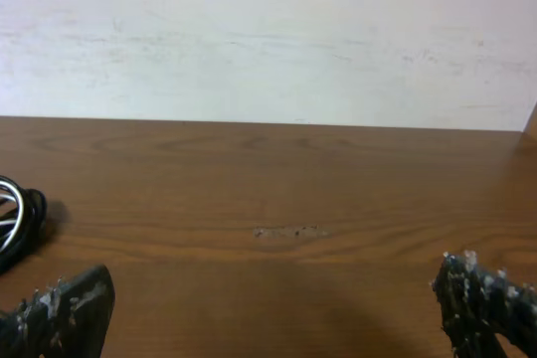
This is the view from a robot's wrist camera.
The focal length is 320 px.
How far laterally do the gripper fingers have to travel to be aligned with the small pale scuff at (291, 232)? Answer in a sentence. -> I need to move sideways to line up with the small pale scuff at (291, 232), and the move is 2.8 centimeters right.
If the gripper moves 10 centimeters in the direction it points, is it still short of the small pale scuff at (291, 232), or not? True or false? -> True.
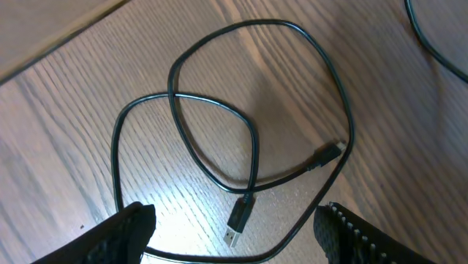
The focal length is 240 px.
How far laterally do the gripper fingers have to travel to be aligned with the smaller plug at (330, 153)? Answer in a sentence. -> I need to move sideways to line up with the smaller plug at (330, 153), and the move is 8.2 centimeters right.
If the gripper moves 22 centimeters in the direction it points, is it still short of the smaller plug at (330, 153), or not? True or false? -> False.
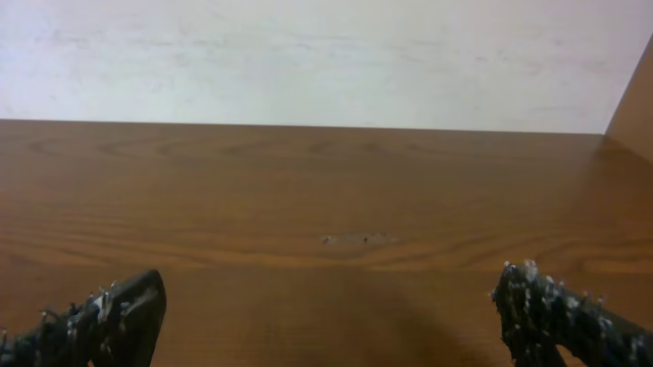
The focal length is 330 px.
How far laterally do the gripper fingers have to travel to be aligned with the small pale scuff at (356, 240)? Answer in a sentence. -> I need to move sideways to line up with the small pale scuff at (356, 240), and the move is 3.4 centimeters right.
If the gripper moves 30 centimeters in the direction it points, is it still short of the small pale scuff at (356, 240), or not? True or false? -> False.
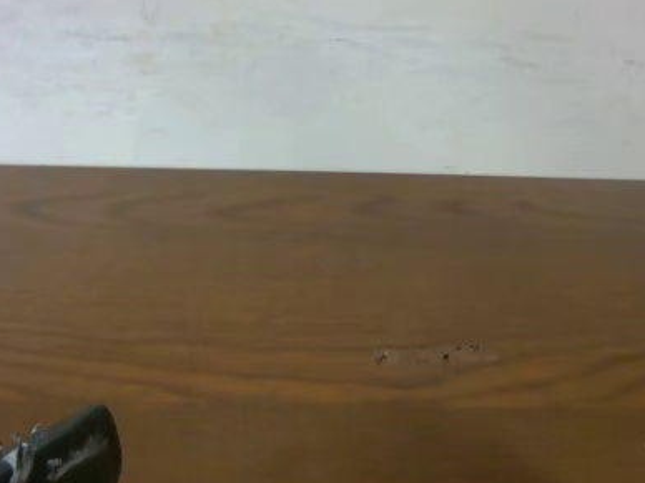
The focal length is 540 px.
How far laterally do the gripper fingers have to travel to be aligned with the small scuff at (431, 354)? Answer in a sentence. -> I need to move sideways to line up with the small scuff at (431, 354), and the move is 3.4 centimeters right.
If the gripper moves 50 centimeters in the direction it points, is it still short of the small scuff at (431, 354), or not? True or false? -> False.
